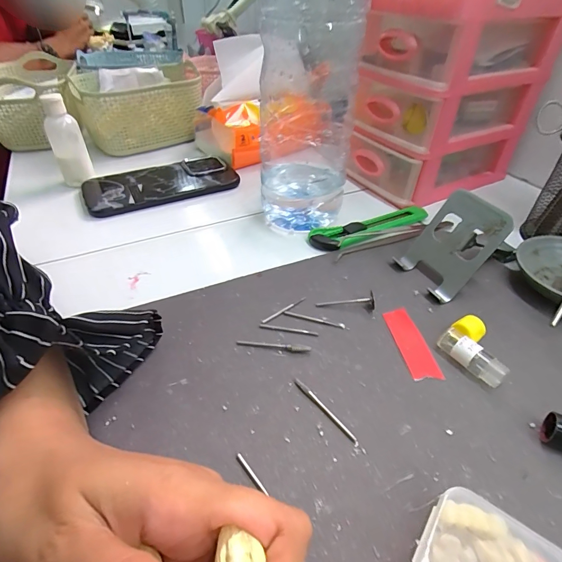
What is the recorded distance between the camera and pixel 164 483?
120mm

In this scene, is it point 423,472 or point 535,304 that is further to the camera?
point 535,304

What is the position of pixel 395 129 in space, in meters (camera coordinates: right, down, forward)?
(0.118, -0.156, 0.375)

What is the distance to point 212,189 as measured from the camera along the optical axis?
42.4cm

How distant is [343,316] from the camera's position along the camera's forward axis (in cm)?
27.7

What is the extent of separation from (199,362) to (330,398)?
8.9 cm

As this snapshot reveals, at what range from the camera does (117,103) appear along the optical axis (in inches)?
17.33

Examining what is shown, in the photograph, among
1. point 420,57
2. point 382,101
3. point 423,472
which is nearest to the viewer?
point 423,472

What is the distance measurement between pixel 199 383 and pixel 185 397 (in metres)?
0.012

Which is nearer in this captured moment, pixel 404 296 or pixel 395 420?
pixel 395 420

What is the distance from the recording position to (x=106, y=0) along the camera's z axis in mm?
957

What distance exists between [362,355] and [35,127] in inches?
20.44

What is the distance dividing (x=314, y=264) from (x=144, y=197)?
0.210 meters

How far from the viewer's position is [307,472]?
0.192 metres

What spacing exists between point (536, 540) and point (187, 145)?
0.549 meters

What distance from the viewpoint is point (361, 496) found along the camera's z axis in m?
0.184

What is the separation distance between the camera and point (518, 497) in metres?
0.184

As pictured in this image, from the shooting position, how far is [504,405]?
0.222 metres

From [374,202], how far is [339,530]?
0.375 m

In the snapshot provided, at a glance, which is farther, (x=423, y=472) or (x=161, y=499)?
(x=423, y=472)

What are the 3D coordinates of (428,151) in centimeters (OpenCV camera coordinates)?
(14.7, -13.0, 36.2)

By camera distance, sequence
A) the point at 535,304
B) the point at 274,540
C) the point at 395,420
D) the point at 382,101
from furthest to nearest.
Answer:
the point at 382,101, the point at 535,304, the point at 395,420, the point at 274,540

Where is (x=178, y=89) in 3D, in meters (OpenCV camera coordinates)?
(-0.135, -0.252, 0.478)
